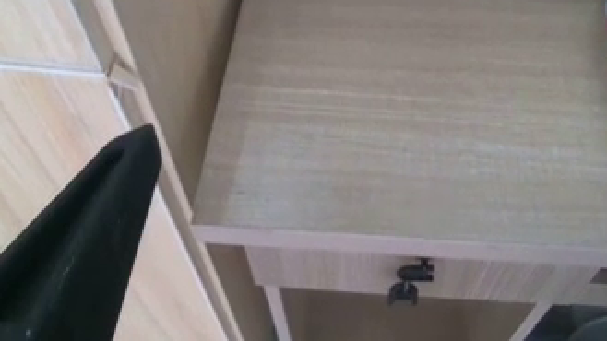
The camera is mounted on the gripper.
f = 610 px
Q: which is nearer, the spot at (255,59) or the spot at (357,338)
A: the spot at (255,59)
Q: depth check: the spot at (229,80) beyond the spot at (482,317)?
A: no
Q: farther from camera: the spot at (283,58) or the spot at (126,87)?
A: the spot at (283,58)
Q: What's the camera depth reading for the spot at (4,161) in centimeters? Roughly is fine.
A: 49 centimetres
